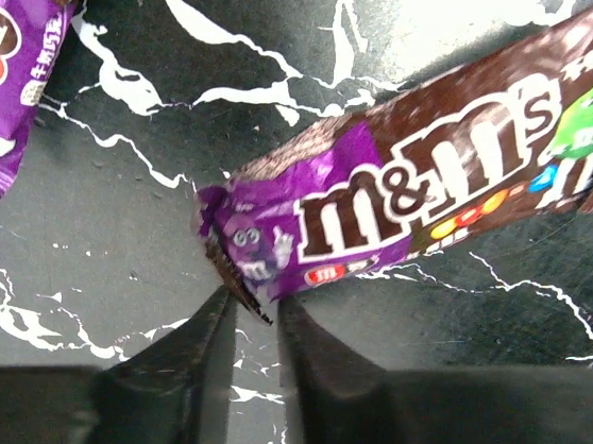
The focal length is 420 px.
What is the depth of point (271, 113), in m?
0.126
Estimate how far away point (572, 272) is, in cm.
13.7
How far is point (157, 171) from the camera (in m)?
0.137
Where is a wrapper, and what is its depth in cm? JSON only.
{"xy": [494, 143], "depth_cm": 10.1}
